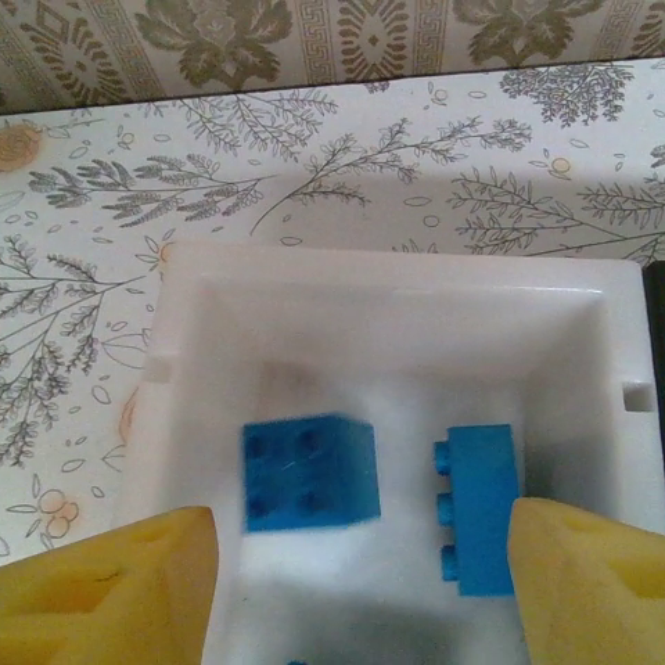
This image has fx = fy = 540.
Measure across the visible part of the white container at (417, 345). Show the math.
Real span ~ 12.0 cm
Opposite edges: (129, 454), (661, 454)
Span in the image = 661 - 129 = 532 px
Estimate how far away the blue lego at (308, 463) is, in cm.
14.9
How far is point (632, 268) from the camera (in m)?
0.132
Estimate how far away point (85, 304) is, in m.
0.225
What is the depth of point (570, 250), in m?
0.219
